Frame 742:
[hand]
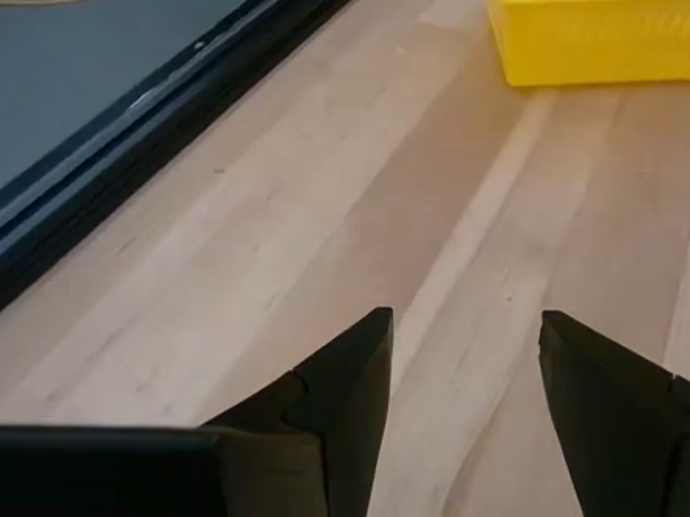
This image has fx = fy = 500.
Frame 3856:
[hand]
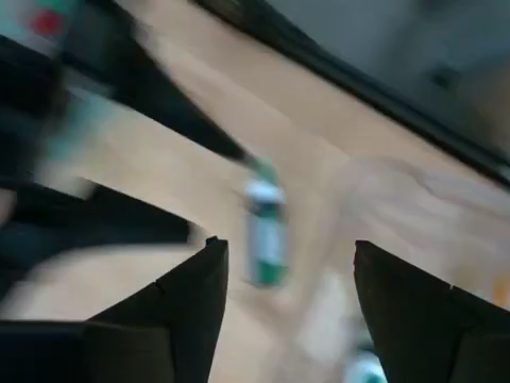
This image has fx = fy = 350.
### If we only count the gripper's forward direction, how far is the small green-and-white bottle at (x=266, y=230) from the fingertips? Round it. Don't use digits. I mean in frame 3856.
Twenty-one centimetres

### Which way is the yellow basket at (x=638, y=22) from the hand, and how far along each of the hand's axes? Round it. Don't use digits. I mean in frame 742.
Right by ten centimetres; up by seven centimetres; forward by seventeen centimetres

